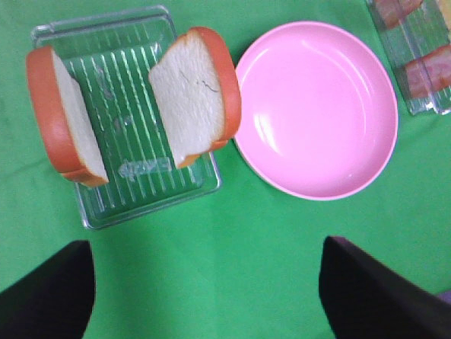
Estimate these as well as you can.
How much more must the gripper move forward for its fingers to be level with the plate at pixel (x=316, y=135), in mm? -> Around 329 mm.
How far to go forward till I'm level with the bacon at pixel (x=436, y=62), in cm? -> Around 33.7 cm.
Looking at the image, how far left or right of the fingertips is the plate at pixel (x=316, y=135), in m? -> Right by 0.137 m.
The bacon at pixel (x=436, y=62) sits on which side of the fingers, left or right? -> Right.
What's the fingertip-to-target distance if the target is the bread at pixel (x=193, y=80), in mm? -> Around 224 mm.
